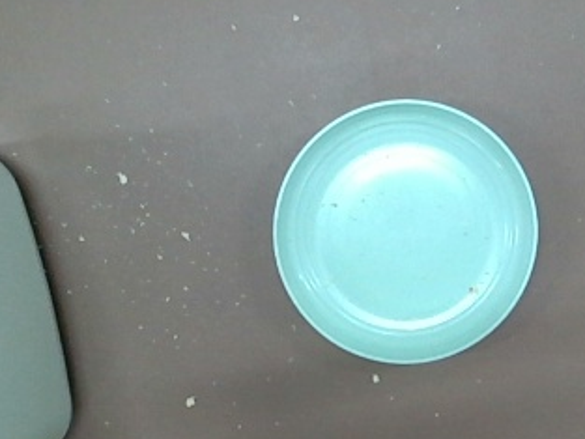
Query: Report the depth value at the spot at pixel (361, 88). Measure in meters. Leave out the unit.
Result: 0.560
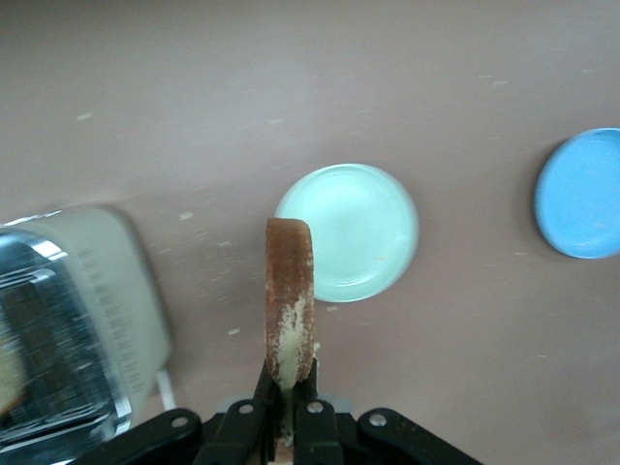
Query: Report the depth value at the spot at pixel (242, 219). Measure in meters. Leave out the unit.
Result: 0.530
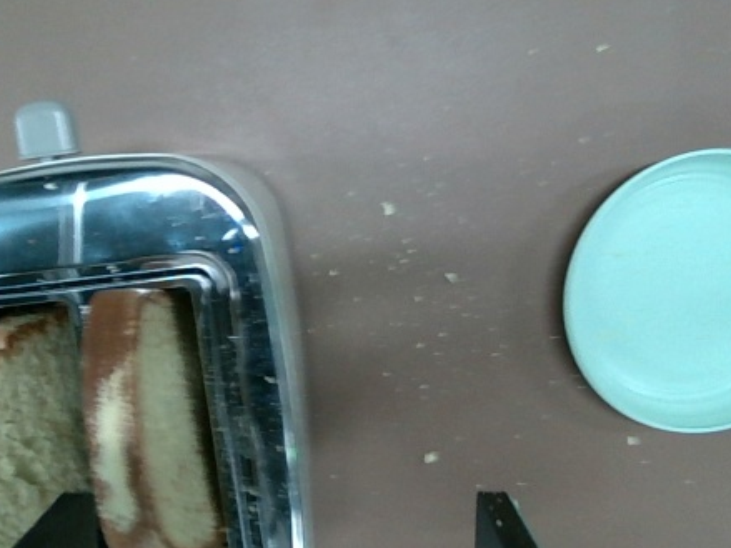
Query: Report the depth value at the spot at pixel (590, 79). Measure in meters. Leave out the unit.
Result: 0.446
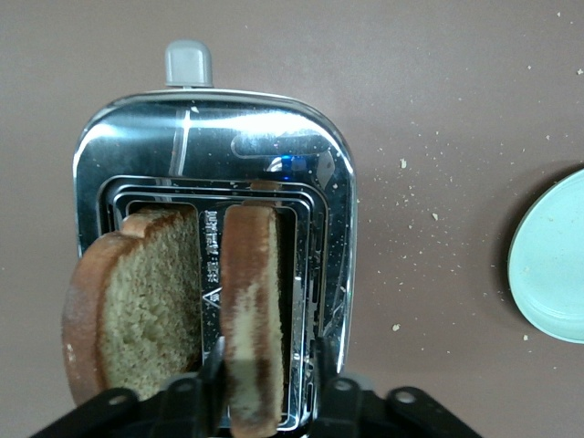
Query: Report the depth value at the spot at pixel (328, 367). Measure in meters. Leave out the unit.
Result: 0.131
